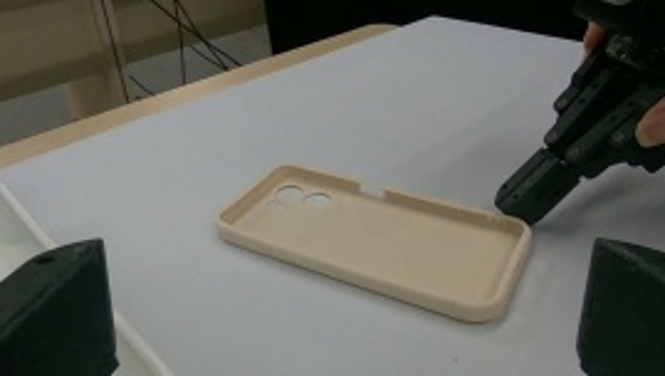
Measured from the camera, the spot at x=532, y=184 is 0.303 metres away.
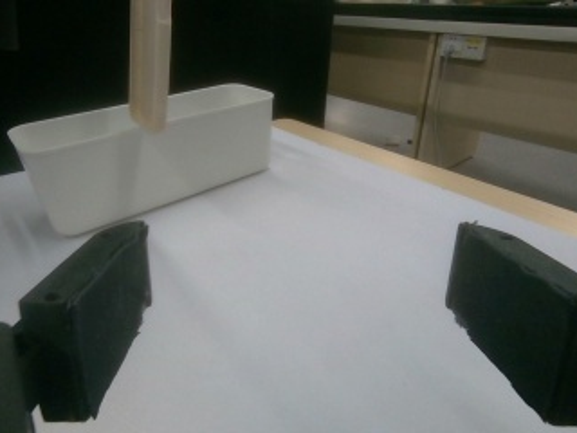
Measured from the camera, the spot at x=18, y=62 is 0.770 metres away.
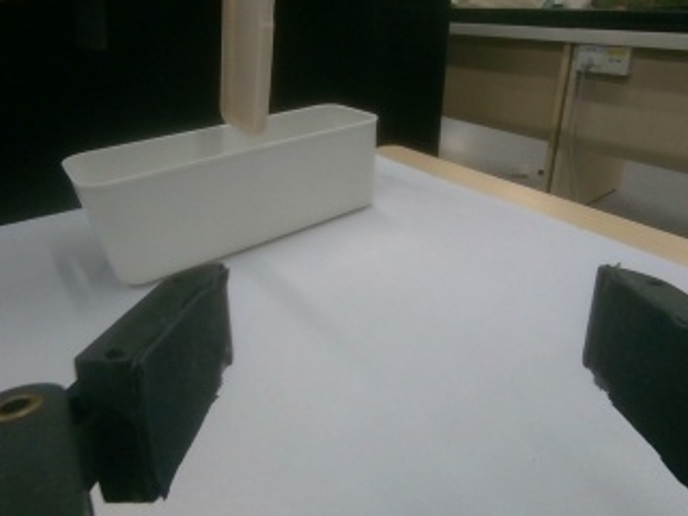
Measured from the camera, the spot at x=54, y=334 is 0.352 metres away.
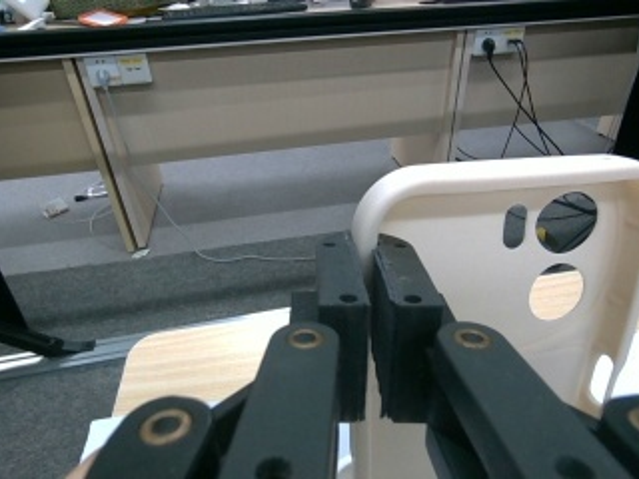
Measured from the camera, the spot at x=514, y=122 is 1.640 metres away.
